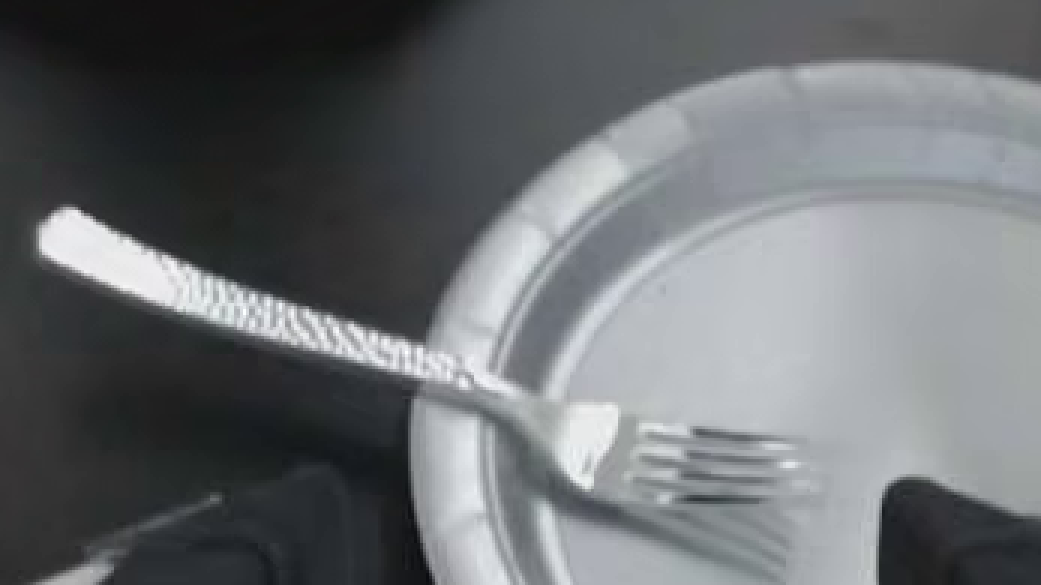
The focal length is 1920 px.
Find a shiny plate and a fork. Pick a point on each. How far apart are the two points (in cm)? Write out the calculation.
Shiny plate: at (994, 286), depth: about 48.6 cm
Fork: at (661, 469), depth: about 43.2 cm
Difference in the image plane: about 9.9 cm
Depth difference = 48.6 - 43.2 = 5.4 cm
Total distance = sqrt(difference in the image plane^2 + depth difference^2) = sqrt(9.9^2 + 5.4^2) = 11.3 cm
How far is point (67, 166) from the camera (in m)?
0.48
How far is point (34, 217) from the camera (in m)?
0.47
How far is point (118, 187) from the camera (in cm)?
47.7
